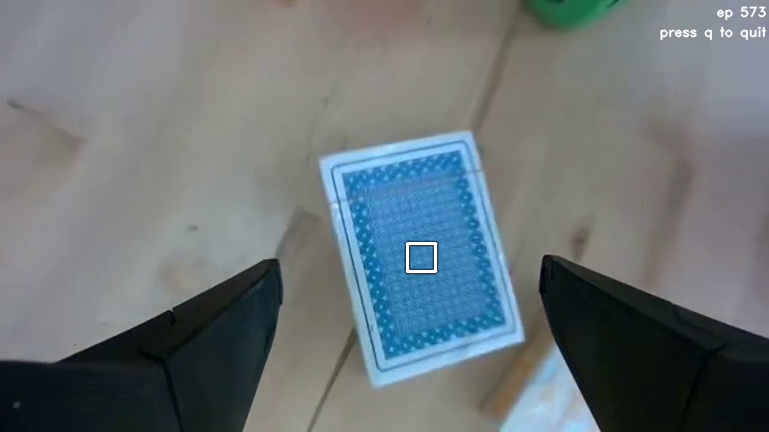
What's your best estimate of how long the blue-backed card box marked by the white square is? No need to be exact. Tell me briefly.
Around 0.09 m, longest side.
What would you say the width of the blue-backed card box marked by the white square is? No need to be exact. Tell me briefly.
Probably around 0.06 m.
